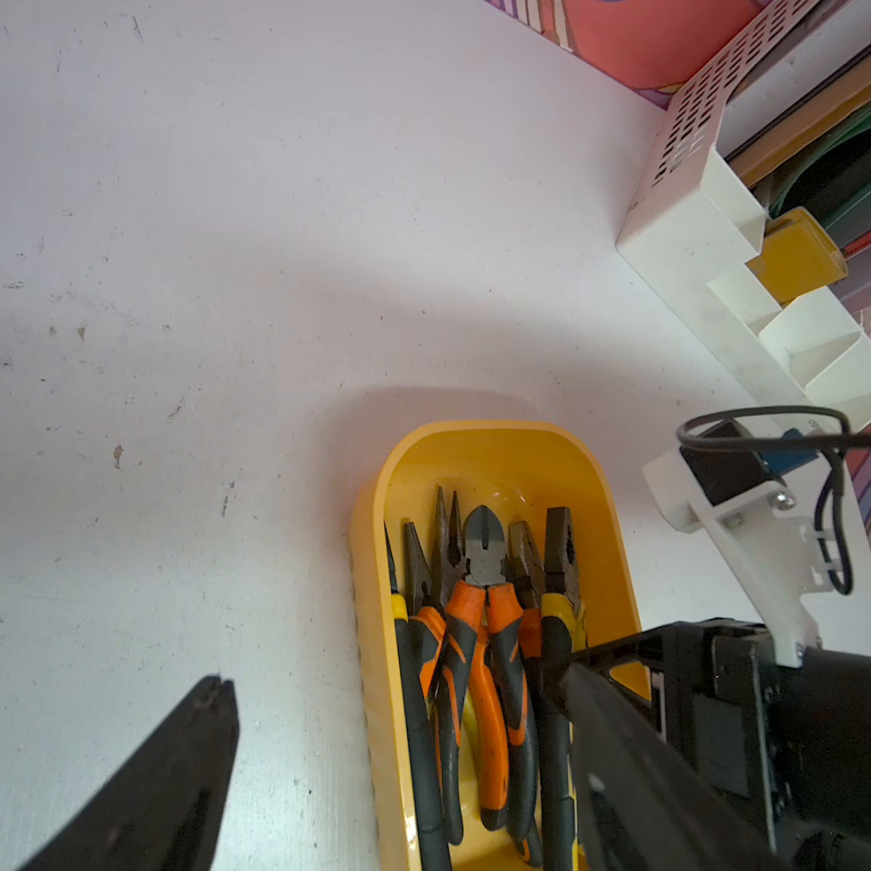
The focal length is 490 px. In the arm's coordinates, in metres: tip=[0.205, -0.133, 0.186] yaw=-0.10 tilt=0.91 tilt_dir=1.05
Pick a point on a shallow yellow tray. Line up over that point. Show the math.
Shallow yellow tray: at (518, 467)
Spot straight below the gripper: (233, 647)
Offset right in the picture ~ 0.172 m
Offset up in the picture ~ 0.101 m
Picture right, in the arm's axes = (cos(yaw), sin(yaw)) = (cos(-0.10), sin(-0.10)) = (0.995, -0.100)
Picture up, in the arm's axes = (-sin(yaw), cos(yaw)) = (0.100, 0.995)
Move = offset right * picture right + offset up * picture up = 0.172 * (0.995, -0.100) + 0.101 * (0.100, 0.995) = (0.181, 0.083) m
Target = tip + move = (0.205, -0.133) + (0.181, 0.083) = (0.386, -0.050) m
Length of the move = sqrt(0.181**2 + 0.083**2) = 0.199 m
Lined up to begin with (within 0.02 m)? 0.199 >= 0.02, so no
